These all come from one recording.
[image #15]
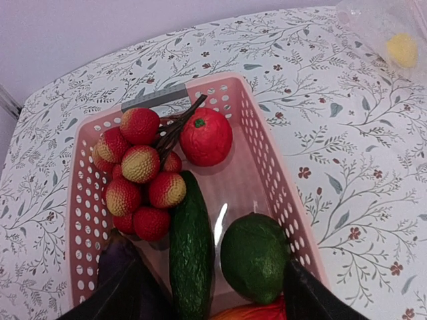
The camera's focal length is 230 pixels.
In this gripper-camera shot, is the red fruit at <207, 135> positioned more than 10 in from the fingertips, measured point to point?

No.

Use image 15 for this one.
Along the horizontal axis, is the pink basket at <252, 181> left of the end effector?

No.

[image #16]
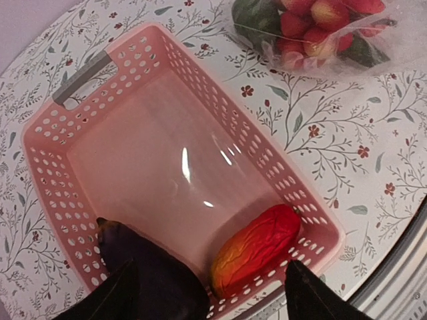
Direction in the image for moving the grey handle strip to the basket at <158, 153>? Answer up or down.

Down.

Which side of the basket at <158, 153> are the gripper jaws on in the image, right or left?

Right.

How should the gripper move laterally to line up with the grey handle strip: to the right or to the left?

Left.

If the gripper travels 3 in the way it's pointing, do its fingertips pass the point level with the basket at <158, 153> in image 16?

No.

